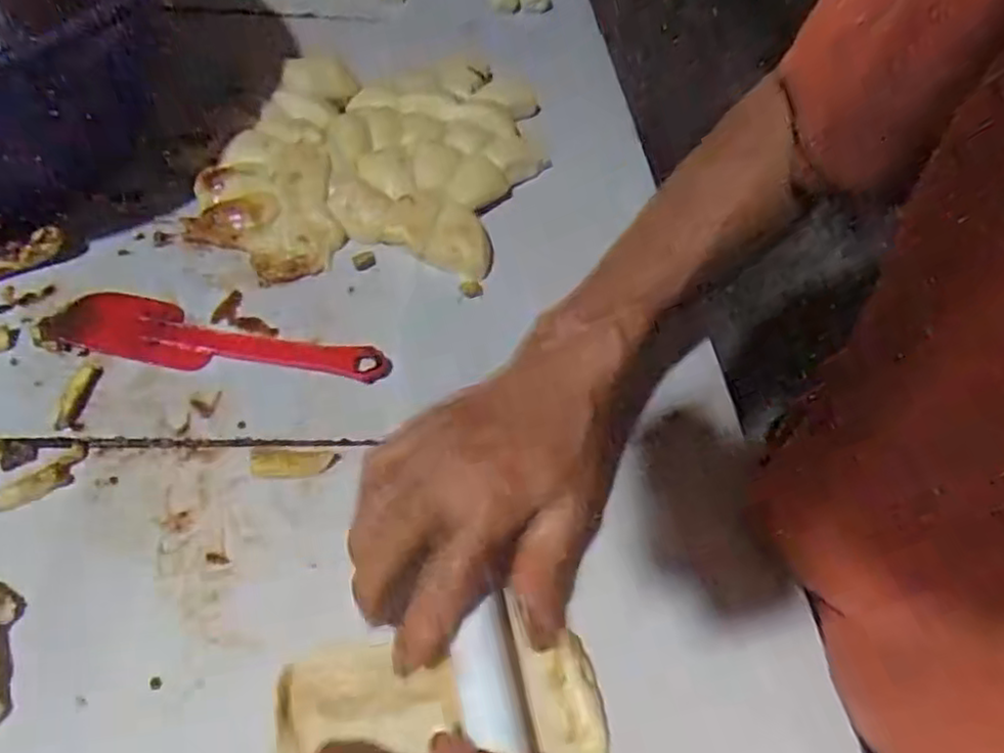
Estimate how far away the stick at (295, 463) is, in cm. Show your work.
Opposite edges: (250, 461), (336, 462)
Real size ~ 4.8 cm
Size in the image = sqrt((336 - 250)**2 + (462 - 461)**2) = 86 px
Focal length ~ 700 px
Depth = focal length * real size / size in the image = 700 * 4.8 / 86 = 39.1 cm
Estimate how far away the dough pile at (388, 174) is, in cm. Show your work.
Opposite edges: (223, 149), (546, 165)
Real size ~ 25.0 cm
Size in the image = sqrt((546 - 223)**2 + (165 - 149)**2) = 323 px
Depth = focal length * real size / size in the image = 700 * 25.0 / 323 = 54.2 cm
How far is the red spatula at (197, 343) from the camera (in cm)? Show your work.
Opposite edges: (57, 312), (381, 379)
Real size ~ 20.5 cm
Size in the image = sqrt((381 - 57)**2 + (379 - 312)**2) = 331 px
Depth = focal length * real size / size in the image = 700 * 20.5 / 331 = 43.4 cm
